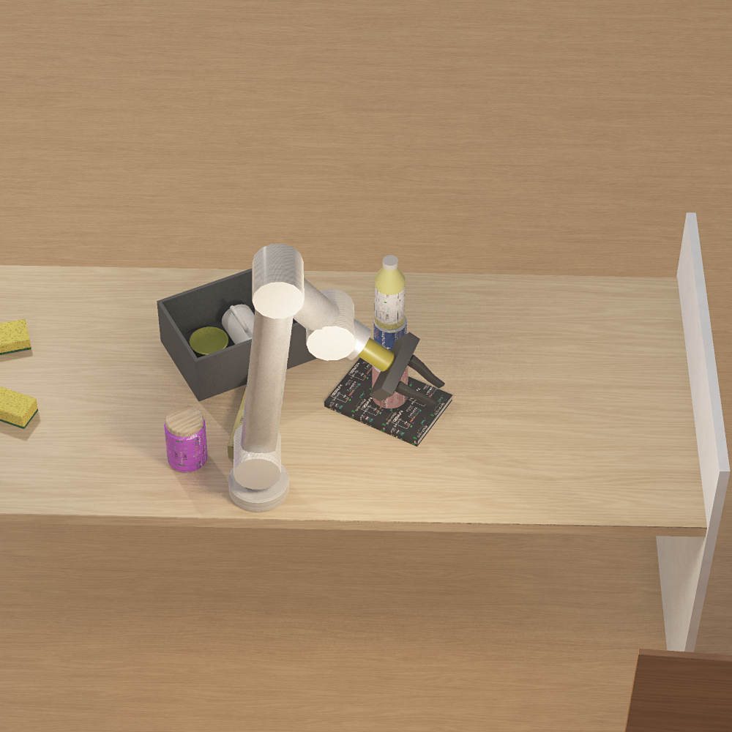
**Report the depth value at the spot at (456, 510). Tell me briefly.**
The spot at (456, 510) sits about 409cm away.

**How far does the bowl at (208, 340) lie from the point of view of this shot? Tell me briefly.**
441cm.

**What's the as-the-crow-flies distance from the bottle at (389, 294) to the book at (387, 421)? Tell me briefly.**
Around 33cm, point to point.

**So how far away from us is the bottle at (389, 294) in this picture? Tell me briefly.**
I'd estimate 403cm.

